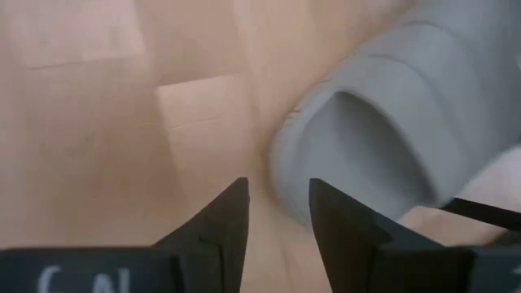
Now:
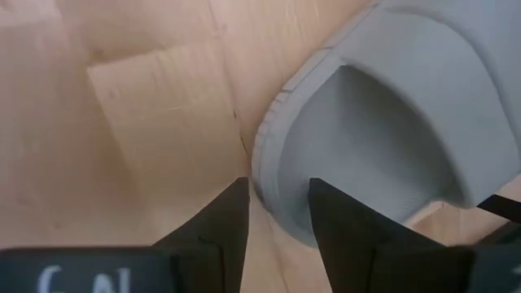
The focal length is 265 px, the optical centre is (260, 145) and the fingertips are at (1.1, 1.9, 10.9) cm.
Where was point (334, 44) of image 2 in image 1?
[329, 78]
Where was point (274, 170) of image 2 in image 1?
[286, 172]
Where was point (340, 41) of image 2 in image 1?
[334, 76]
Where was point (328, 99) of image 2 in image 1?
[326, 119]
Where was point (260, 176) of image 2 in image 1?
[276, 176]
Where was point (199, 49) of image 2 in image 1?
[234, 79]
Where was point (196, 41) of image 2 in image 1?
[233, 73]
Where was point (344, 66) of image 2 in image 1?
[339, 92]
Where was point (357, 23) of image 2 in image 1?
[347, 65]
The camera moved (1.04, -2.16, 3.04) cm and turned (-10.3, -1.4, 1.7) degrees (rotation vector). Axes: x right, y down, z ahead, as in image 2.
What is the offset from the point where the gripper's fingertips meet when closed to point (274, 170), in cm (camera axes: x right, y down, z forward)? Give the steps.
Match in image 1: (286, 172)
Lens distortion: small
Corrected for the turn = (286, 172) rotated by (10.3, 1.4, -1.7) degrees = (293, 123)
Disparity in y = 123 - 170 = -47 px
Pixels from centre = 123 - 145 = -22 px
Depth = (focal length × move down - pixels from centre × move ahead) / disparity = (265 × (-2.16) - (-22) × 3.04) / (-47) = (-572.4 - (-66.88)) / (-47) = -505.52 / (-47) = 10.8 cm
Right of the camera = (x - centre x) × depth / focal length = (274 - 260) × 10.8 / 265 = 0.6 cm
Down from the camera = (y - centre y) × depth / focal length = (170 - 145) × 10.8 / 265 = 1.0 cm
Offset = (right, down, depth) - fingertips = (0.6, 1.0, 10.8) - (1.1, 1.9, 10.9) = (-0.5, -0.9, -0.1) cm
Would the fingertips close on that exact spot? yes
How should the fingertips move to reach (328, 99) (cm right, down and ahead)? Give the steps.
Match in image 1: (326, 119)
Lens distortion: small
Corrected for the turn = (326, 119) rotated by (10.3, 1.4, -1.7) degrees = (334, 67)
Disparity in y = 67 - 99 = -32 px
Pixels from centre = 67 - 145 = -78 px
Depth = (focal length × move down - pixels from centre × move ahead) / disparity = (265 × (-2.16) - (-78) × 3.04) / (-32) = (-572.4 - (-237.12)) / (-32) = -335.28 / (-32) = 10.5 cm
Right of the camera = (x - centre x) × depth / focal length = (328 - 260) × 10.5 / 265 = 2.7 cm
Down from the camera = (y - centre y) × depth / focal length = (99 - 145) × 10.5 / 265 = -1.8 cm
Offset = (right, down, depth) - fingertips = (2.7, -1.8, 10.5) - (1.1, 1.9, 10.9) = (1.6, -3.7, -0.4) cm
Would the fingertips close on that exact spot? no
